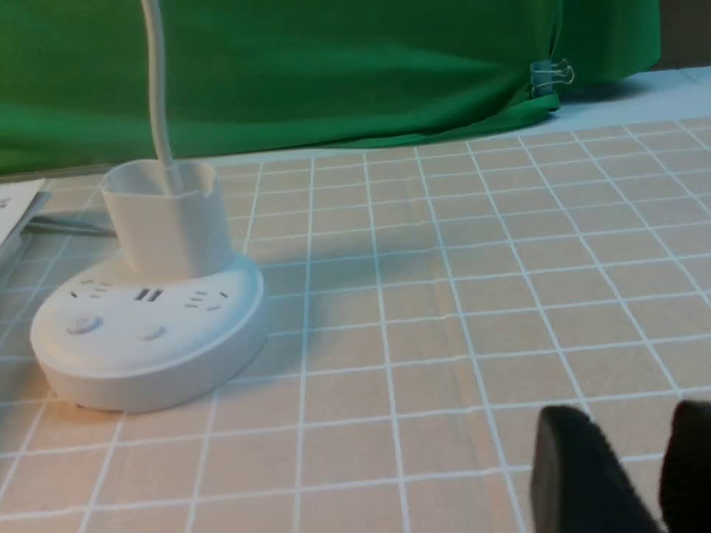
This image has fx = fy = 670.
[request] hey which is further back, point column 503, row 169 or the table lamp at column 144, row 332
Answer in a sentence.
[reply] Comparing the table lamp at column 144, row 332 and point column 503, row 169, the more distant object is point column 503, row 169.
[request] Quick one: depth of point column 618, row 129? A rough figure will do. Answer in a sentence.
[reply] The camera depth at point column 618, row 129 is 0.60 meters.
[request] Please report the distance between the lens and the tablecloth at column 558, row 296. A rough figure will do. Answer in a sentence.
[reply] The distance from the camera to the tablecloth at column 558, row 296 comes out to 0.41 meters.
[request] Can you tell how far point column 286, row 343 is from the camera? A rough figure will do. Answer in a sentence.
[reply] Measured from the camera, point column 286, row 343 is 0.40 meters away.
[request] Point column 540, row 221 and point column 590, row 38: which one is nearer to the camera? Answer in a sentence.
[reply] Between point column 540, row 221 and point column 590, row 38, the lens is nearest to point column 540, row 221.
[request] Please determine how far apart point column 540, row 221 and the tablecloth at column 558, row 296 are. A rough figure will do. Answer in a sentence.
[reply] Point column 540, row 221 and the tablecloth at column 558, row 296 are 0.09 meters apart.
